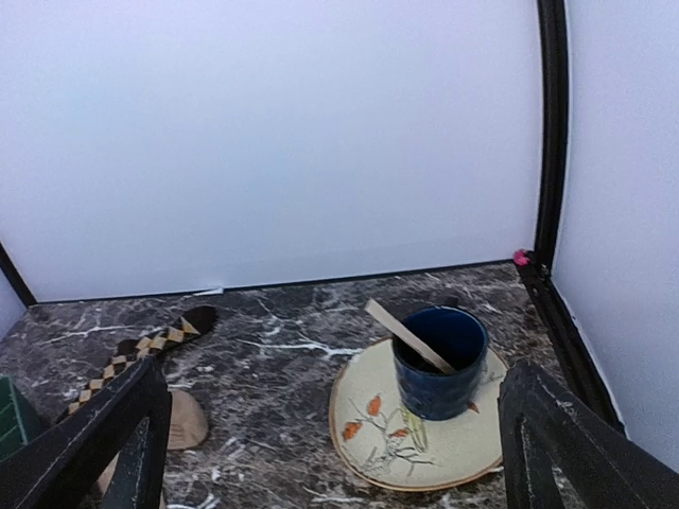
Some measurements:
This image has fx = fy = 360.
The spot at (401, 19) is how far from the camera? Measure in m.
About 0.380 metres.
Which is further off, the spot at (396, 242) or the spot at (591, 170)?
The spot at (396, 242).
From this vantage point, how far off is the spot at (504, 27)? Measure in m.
About 0.366 metres.
